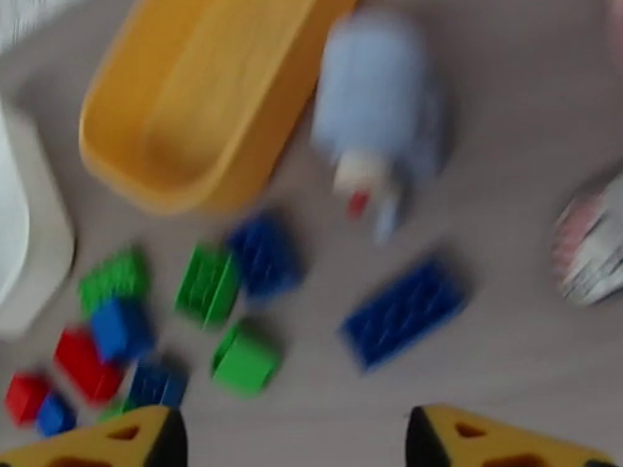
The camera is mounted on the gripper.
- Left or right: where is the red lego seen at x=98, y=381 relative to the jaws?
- Left
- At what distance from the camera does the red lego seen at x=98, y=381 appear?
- About 349 mm
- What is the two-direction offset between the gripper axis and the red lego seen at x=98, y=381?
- Left by 158 mm; down by 215 mm
